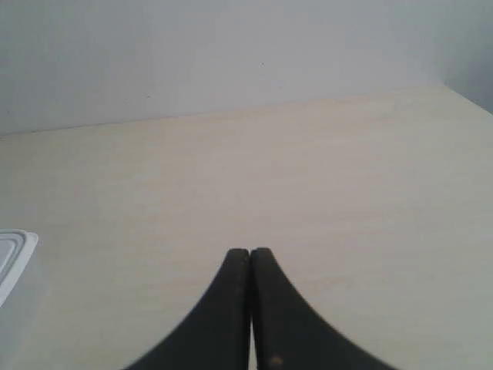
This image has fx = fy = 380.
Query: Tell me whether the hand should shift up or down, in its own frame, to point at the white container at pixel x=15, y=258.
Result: down
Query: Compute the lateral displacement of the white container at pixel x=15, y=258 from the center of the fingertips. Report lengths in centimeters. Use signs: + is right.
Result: -19.4
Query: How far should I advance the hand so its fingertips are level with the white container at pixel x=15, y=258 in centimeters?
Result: 17.8
